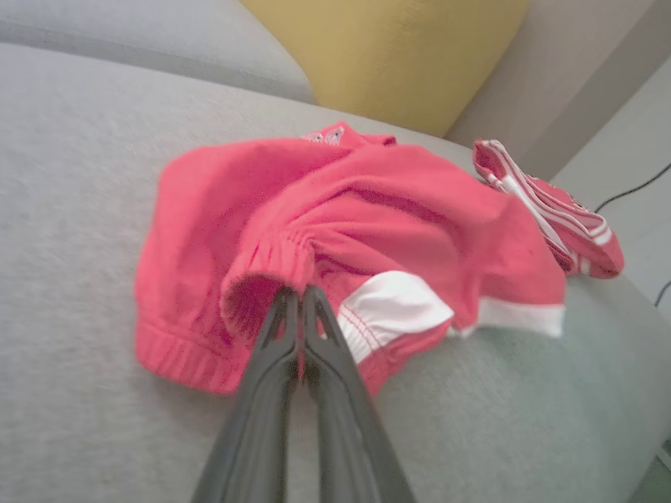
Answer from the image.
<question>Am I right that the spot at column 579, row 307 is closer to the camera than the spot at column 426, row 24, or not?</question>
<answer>Yes.</answer>
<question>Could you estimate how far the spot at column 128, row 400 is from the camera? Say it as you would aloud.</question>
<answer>Eleven centimetres.</answer>
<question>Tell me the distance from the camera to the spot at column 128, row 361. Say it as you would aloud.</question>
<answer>Twelve centimetres.</answer>
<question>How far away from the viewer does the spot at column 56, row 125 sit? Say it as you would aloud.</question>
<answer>Nineteen centimetres.</answer>
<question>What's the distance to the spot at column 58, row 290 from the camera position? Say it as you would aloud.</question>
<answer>Twelve centimetres.</answer>
